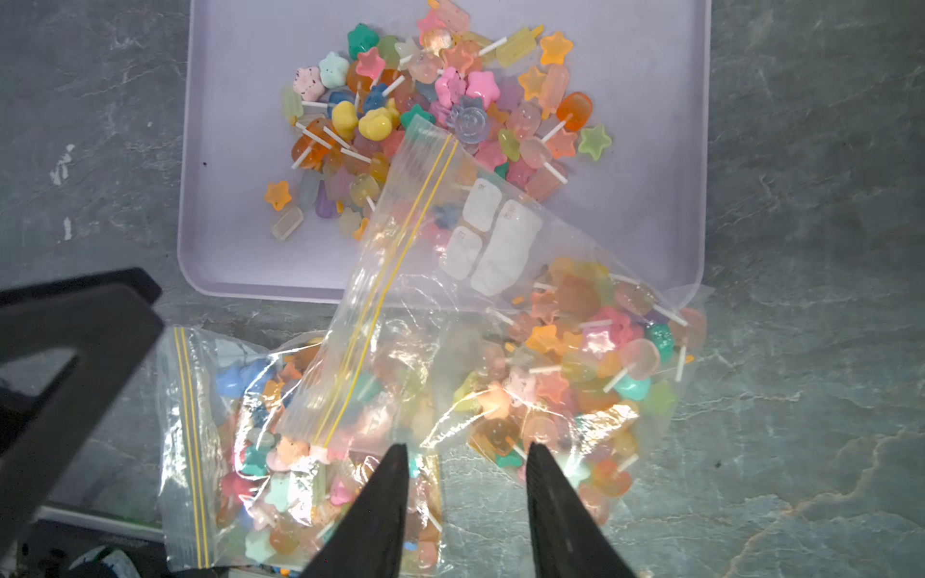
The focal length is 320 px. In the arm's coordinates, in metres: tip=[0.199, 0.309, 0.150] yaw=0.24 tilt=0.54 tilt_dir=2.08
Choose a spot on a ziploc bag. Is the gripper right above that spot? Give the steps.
Ziploc bag: at (255, 504)
Where the gripper would land: (491, 380)
Error right in the image ≈ -0.173 m
Error up in the image ≈ -0.094 m
Image right, in the arm's axes = (cos(yaw), sin(yaw)) = (cos(0.24), sin(0.24)) = (0.971, 0.238)
Image up, in the arm's axes = (-sin(yaw), cos(yaw)) = (-0.238, 0.971)
Move = error right * image right + error up * image up = -0.173 * (0.971, 0.238) + (-0.094) * (-0.238, 0.971) = (-0.146, -0.132) m
Goal = tip + move = (0.199, 0.309) + (-0.146, -0.132) = (0.053, 0.177) m
Length of the move = sqrt((-0.146)^2 + (-0.132)^2) = 0.197 m
Lined up (within 0.02 m)? 0.197 >= 0.02, so no
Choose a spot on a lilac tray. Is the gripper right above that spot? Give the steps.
Lilac tray: at (634, 197)
Where the gripper would land: (491, 380)
Error right in the image ≈ 0.095 m
Error up in the image ≈ 0.113 m
Image right, in the arm's axes = (cos(yaw), sin(yaw)) = (cos(0.24), sin(0.24)) = (0.971, 0.238)
Image up, in the arm's axes = (-sin(yaw), cos(yaw)) = (-0.238, 0.971)
Move = error right * image right + error up * image up = 0.095 * (0.971, 0.238) + 0.113 * (-0.238, 0.971) = (0.065, 0.132) m
Goal = tip + move = (0.199, 0.309) + (0.065, 0.132) = (0.264, 0.441) m
Length of the move = sqrt(0.065^2 + 0.132^2) = 0.147 m
Lined up (within 0.02 m)? 0.147 >= 0.02, so no
